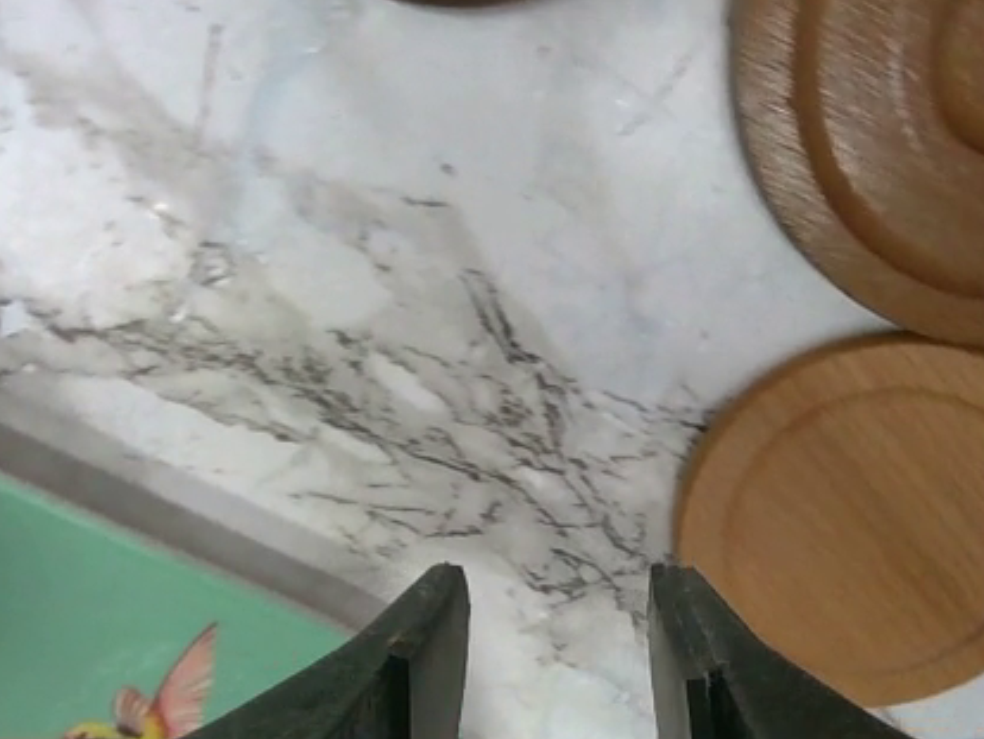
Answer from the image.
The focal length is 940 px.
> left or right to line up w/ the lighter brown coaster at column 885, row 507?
right
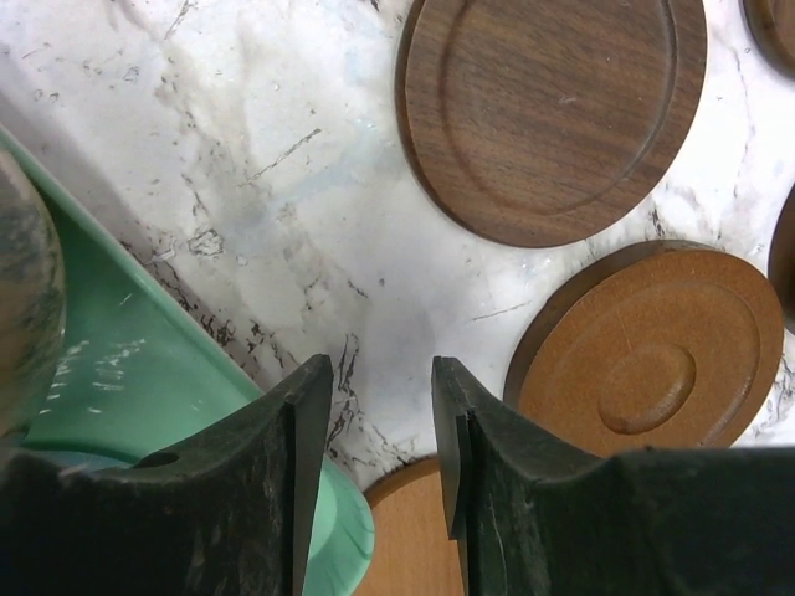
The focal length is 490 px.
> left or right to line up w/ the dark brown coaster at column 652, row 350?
right
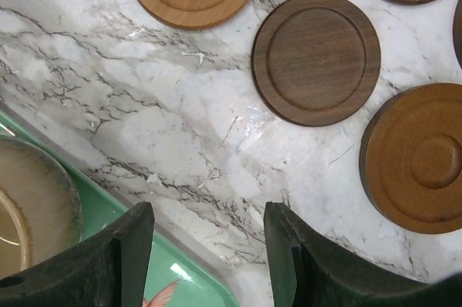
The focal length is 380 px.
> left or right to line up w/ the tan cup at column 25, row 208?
left
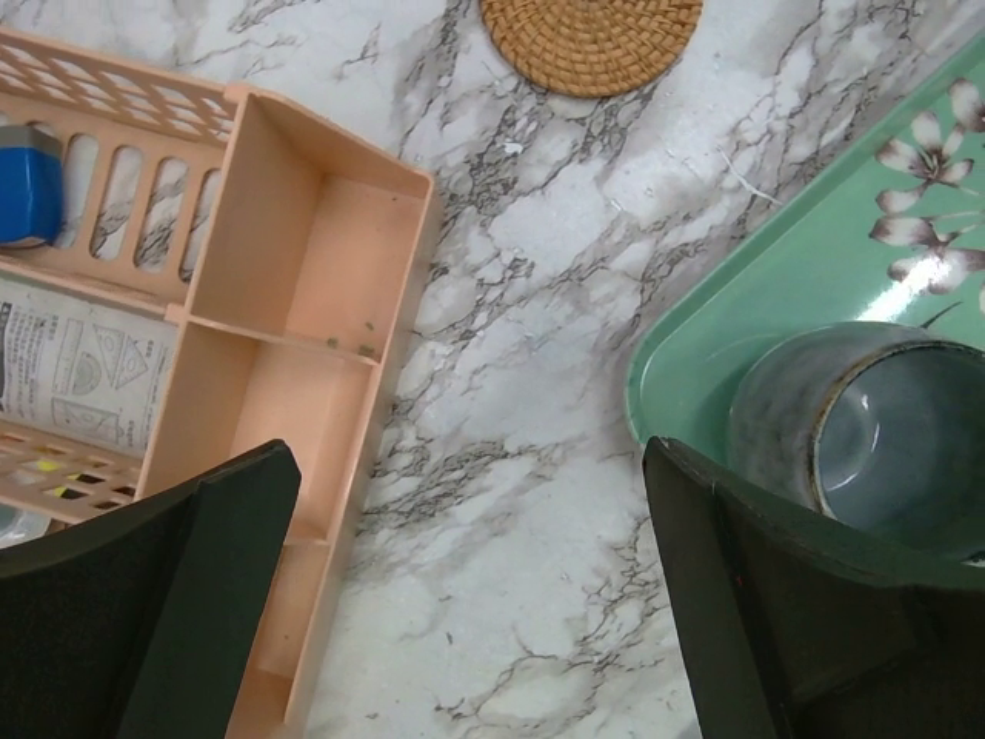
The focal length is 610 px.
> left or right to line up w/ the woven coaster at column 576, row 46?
right
